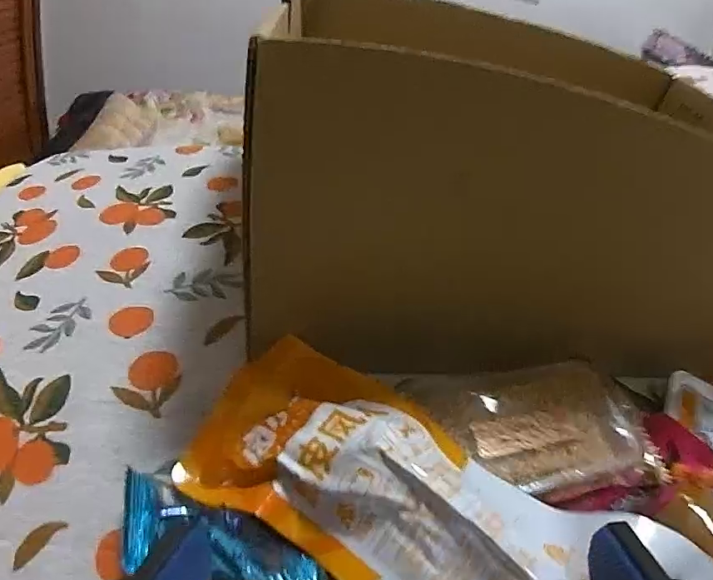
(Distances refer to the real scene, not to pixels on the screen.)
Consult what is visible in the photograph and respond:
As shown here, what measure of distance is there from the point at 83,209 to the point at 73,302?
9.5 cm

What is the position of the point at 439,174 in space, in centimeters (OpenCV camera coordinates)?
(2.4, -3.5, 15.0)

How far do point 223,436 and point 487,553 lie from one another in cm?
8.9

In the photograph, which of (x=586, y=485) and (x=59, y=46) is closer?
(x=586, y=485)

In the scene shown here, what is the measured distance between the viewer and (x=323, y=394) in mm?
166

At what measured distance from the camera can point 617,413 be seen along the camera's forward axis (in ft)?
0.56

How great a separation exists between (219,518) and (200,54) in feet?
6.87

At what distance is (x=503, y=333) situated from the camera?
0.20 meters

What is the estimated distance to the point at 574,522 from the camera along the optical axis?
123mm

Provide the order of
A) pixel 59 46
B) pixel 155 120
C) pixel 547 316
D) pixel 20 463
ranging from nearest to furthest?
pixel 20 463
pixel 547 316
pixel 155 120
pixel 59 46

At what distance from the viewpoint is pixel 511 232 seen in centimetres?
16.5

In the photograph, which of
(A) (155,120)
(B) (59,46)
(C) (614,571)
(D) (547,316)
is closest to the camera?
(C) (614,571)

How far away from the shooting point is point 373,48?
12.5cm

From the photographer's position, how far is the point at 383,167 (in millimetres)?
148

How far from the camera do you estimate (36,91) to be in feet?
3.18

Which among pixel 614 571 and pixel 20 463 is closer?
pixel 614 571

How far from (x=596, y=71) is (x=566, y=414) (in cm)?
30.6

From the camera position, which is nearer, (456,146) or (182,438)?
(456,146)

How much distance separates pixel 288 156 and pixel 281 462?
8.8 centimetres

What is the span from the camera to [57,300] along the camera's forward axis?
0.716 feet

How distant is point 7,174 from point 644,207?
744mm

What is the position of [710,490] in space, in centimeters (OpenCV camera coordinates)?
(12.2, 6.4, 13.5)

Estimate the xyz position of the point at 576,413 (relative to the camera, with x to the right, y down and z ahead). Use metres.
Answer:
(0.080, 0.043, 0.169)
